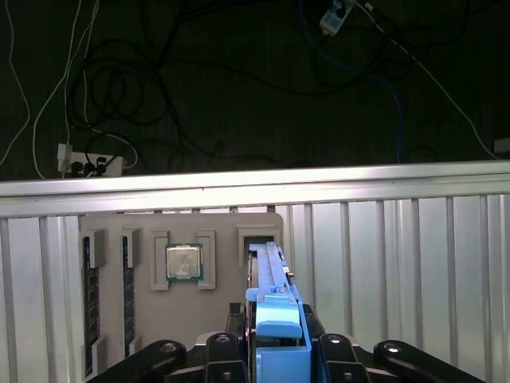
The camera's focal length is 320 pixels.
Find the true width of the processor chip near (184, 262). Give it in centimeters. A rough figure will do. Best guess: 4cm.
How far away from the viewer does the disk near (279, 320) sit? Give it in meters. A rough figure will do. Estimated at 0.12m.
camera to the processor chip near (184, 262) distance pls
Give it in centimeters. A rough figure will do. Around 31cm.
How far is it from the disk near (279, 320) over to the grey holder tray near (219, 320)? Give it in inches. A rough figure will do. It's about 9in.
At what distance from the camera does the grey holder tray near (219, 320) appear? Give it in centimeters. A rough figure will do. Roughly 33cm from the viewpoint.
